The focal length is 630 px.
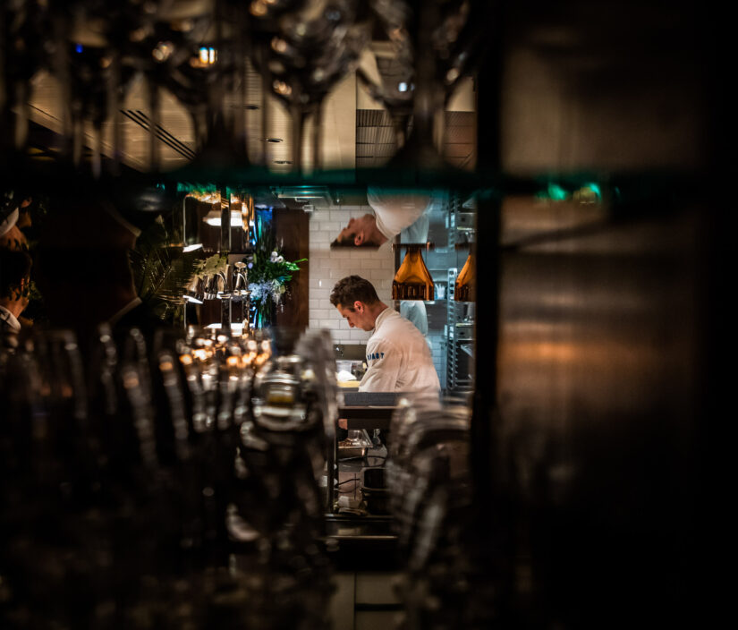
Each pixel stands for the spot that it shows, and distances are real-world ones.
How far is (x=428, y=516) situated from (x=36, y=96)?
345cm

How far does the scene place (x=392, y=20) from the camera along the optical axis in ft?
2.76

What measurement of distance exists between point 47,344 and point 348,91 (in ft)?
8.69

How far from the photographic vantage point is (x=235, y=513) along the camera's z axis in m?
0.64

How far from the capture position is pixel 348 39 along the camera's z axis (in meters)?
0.84

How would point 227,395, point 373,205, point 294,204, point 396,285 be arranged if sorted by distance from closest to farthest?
point 227,395
point 373,205
point 396,285
point 294,204

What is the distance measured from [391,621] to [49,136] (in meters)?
4.31

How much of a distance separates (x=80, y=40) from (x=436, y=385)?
311cm

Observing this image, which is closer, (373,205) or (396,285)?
(373,205)

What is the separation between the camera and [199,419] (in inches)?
43.5

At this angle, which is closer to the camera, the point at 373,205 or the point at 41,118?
the point at 373,205

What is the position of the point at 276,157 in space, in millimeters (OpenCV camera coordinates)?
(-776, -1330, 5277)

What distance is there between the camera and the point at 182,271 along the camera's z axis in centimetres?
378

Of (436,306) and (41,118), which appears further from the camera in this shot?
(436,306)

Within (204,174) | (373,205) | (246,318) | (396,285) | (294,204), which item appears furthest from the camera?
(294,204)

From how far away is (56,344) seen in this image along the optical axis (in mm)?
1072

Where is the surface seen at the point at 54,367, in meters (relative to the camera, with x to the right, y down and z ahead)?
(-0.50, 0.08, 1.00)

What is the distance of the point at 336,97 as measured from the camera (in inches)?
135

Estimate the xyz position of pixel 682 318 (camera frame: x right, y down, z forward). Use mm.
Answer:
(293, 3, 585)

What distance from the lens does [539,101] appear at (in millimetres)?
1011

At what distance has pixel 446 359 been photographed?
23.3 ft

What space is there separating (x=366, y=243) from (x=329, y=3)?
1842 mm

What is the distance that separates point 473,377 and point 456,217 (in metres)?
4.31
